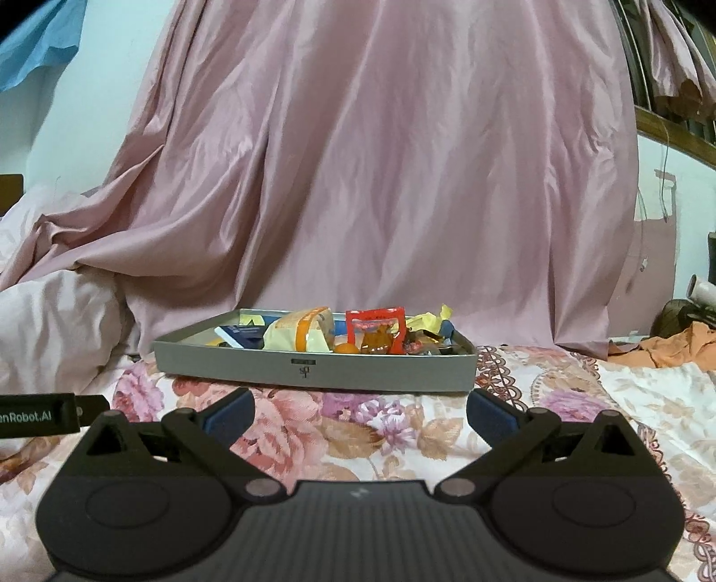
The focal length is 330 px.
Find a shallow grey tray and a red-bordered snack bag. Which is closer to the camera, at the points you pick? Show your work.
Shallow grey tray: at (182, 354), depth ≈ 31.8 cm
Red-bordered snack bag: at (376, 324), depth ≈ 42.4 cm
Depths: 31.8 < 42.4
Closer to the camera: shallow grey tray
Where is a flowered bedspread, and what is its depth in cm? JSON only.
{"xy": [302, 435], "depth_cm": 30.2}
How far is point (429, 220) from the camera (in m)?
0.543
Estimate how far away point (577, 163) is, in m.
0.512
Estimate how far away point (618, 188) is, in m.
0.471
